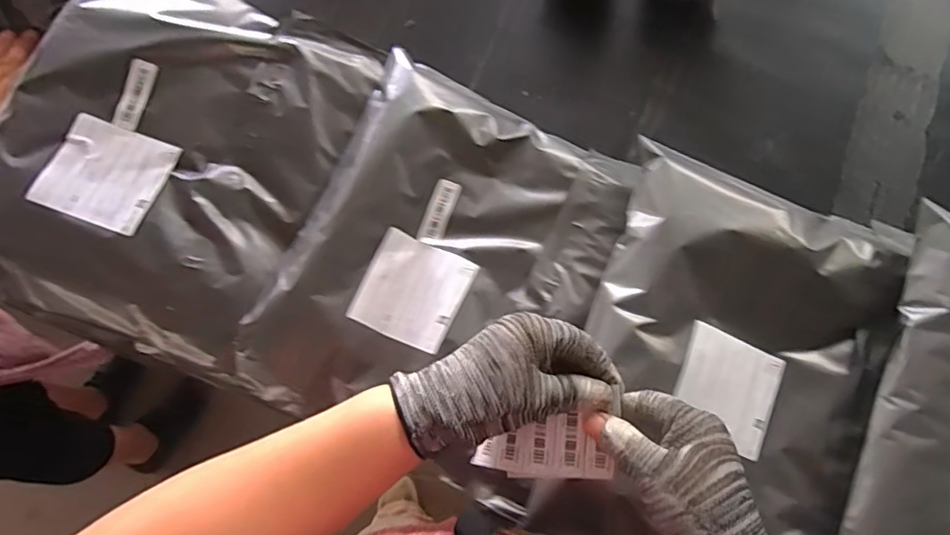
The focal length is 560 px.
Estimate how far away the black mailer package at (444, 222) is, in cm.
55.2
